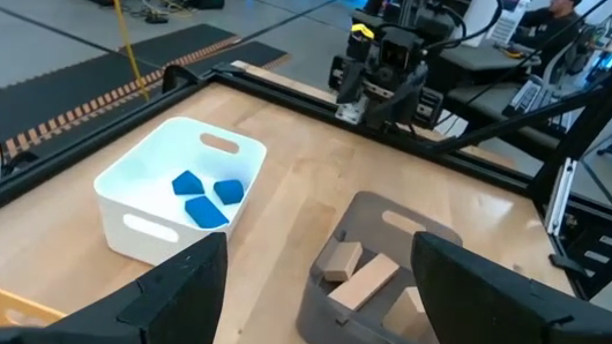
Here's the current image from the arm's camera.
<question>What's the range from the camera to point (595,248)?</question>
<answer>Its depth is about 30.5 in.</answer>
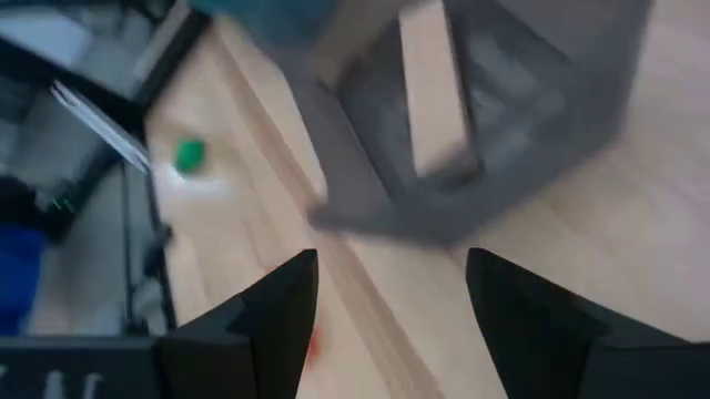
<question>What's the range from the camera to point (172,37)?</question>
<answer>Its depth is about 20.7 in.</answer>
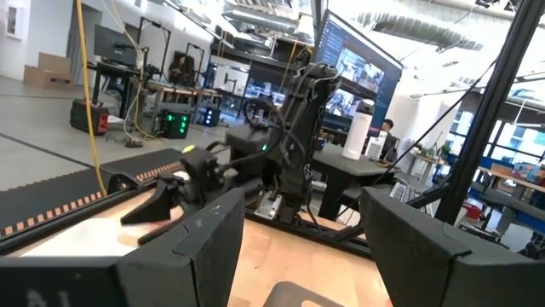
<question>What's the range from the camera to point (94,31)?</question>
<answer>Its depth is about 141.7 in.</answer>
